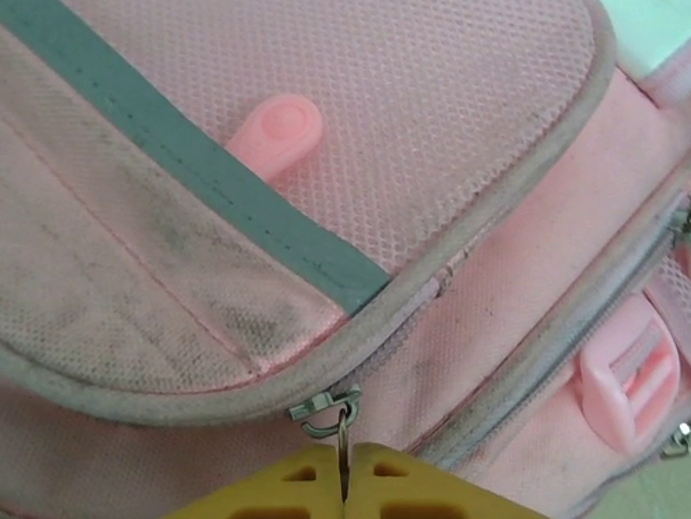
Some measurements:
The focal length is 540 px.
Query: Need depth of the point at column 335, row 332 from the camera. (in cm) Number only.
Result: 8.6
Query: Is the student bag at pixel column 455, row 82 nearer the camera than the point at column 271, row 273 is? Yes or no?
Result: No.
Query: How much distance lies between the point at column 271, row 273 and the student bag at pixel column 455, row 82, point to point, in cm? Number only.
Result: 5.4
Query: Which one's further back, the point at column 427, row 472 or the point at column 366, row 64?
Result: point at column 366, row 64
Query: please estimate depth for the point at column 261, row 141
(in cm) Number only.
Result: 9.6
